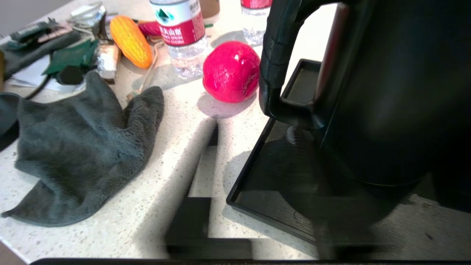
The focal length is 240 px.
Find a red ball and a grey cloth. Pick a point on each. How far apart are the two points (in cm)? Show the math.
Red ball: pixel (230, 72), depth: about 29.1 cm
Grey cloth: pixel (80, 147), depth: about 29.5 cm
Offset across the image: about 20.8 cm
Depth offset = 29.5 - 29.1 = 0.4 cm
Straight-line distance = sqrt(offset across the image^2 + depth offset^2) = sqrt(20.8^2 + 0.4^2) = 20.8 cm
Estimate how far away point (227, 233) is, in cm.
23.5
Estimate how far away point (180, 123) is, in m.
0.33
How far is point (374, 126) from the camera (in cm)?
19.2
